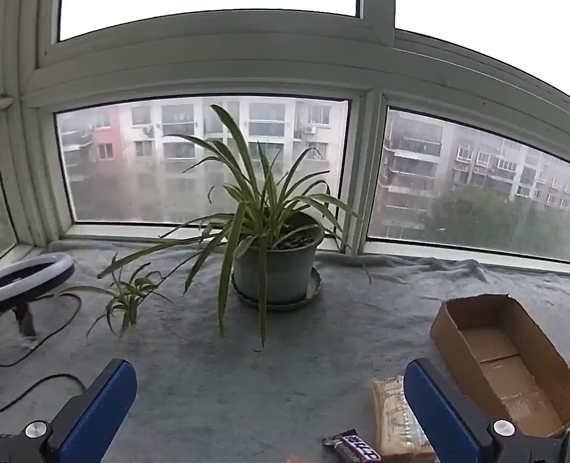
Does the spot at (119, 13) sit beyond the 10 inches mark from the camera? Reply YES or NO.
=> YES
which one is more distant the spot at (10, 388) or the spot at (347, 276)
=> spot at (347, 276)
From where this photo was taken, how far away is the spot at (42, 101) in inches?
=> 18.6
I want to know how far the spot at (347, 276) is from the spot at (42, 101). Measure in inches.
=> 28.1
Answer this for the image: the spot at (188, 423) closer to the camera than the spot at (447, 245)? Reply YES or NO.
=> YES
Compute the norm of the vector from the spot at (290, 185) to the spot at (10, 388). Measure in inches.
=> 23.8
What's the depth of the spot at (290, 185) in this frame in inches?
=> 24.7
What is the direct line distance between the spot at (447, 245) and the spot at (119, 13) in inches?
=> 33.5
